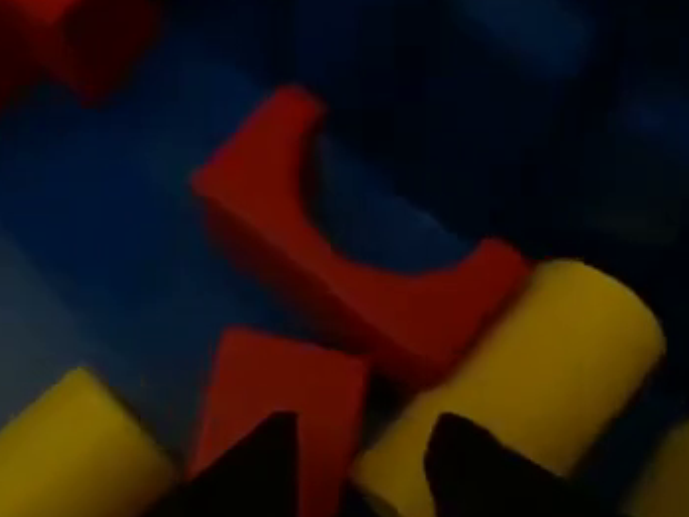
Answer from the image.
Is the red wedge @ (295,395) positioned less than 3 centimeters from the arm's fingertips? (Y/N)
Y
